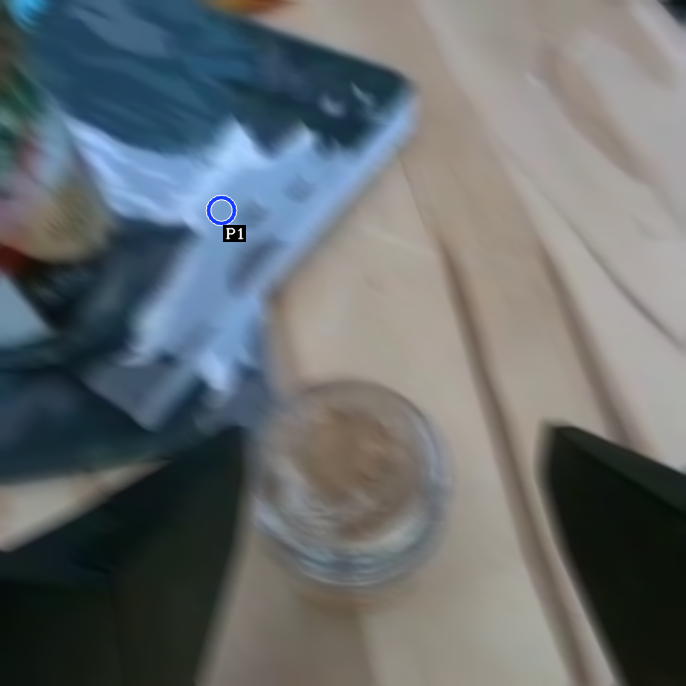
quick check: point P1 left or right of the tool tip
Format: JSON {"estimate": "left"}
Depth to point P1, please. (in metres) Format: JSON {"estimate_m": 0.199}
